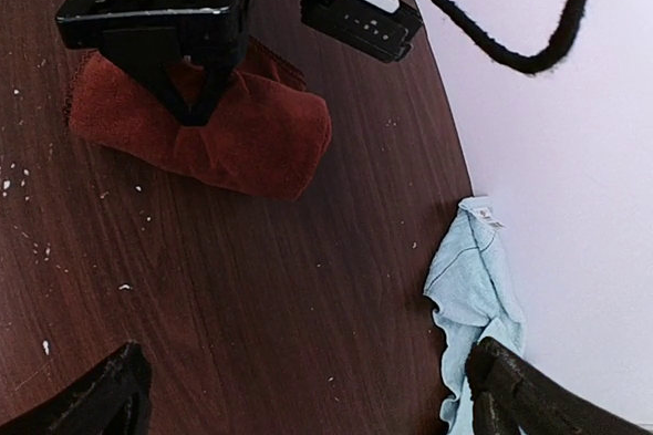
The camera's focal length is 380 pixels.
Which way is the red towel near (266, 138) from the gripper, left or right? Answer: left
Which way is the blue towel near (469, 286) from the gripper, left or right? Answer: right
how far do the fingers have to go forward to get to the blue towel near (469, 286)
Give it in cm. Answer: 26.3 cm
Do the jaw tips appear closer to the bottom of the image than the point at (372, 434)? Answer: no
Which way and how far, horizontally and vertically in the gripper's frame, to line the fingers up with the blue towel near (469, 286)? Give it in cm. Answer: 20.2 cm to the right and 21.6 cm down
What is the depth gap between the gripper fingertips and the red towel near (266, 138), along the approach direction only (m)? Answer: 0.133 m
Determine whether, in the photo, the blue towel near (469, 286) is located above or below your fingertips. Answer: above
